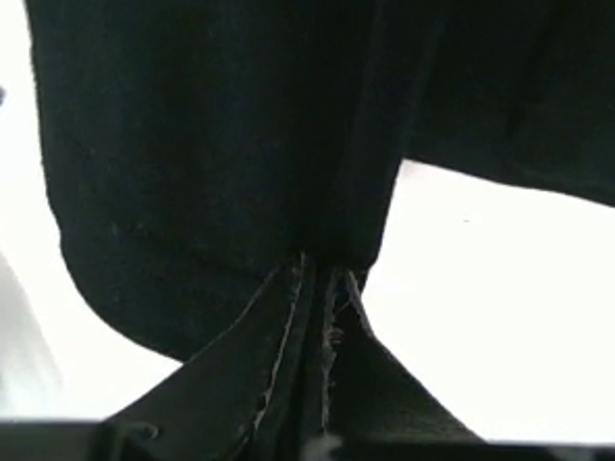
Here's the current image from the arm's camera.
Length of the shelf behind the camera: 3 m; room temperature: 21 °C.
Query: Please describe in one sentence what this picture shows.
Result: The picture shows a close-up view of dark fabric lying on a bright white surface, with dark, pointed gripper fingers reaching towards it from the bottom edge.
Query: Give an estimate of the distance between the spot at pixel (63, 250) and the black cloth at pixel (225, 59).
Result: 0.093 m.
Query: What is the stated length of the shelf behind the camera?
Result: The stated length of the shelf behind the camera is 3 m.
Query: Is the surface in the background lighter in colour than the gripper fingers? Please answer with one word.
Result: Yes
